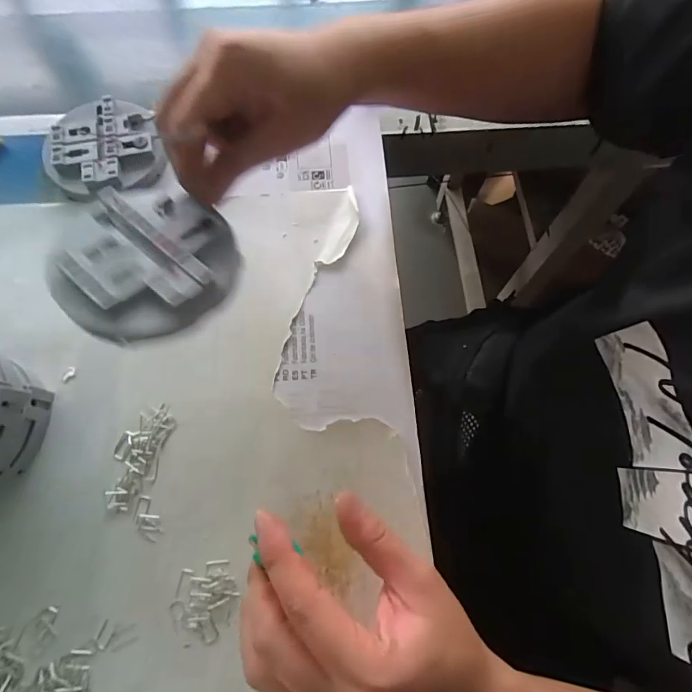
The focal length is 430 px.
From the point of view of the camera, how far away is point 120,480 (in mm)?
301

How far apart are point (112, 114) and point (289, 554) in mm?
400

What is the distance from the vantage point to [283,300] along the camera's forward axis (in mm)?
348

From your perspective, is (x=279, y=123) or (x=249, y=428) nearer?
(x=279, y=123)

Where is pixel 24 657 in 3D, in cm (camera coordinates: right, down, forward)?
(-19.7, 19.1, 26.4)

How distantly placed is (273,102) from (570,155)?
0.351 metres

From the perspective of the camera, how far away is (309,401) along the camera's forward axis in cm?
32.3

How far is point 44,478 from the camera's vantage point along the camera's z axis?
0.987ft

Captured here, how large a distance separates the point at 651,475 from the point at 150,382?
337 millimetres

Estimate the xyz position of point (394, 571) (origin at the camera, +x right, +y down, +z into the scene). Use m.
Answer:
(0.025, 0.118, 0.225)

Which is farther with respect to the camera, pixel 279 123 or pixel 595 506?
pixel 595 506

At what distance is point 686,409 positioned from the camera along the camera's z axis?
0.224m

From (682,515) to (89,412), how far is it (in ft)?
1.242

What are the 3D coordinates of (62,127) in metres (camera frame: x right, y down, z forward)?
(-0.252, -0.194, 0.382)

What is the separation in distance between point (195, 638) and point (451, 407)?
0.855ft

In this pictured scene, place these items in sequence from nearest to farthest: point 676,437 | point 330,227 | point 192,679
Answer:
point 676,437, point 192,679, point 330,227

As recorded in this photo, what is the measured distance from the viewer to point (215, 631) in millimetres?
272

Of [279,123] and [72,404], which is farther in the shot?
[72,404]

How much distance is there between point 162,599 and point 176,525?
0.044 meters

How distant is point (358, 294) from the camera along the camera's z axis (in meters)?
0.353

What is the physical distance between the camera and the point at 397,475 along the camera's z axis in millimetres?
305

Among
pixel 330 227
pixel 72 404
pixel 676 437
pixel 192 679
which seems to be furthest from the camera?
pixel 330 227

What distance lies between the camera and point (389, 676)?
18.8 centimetres
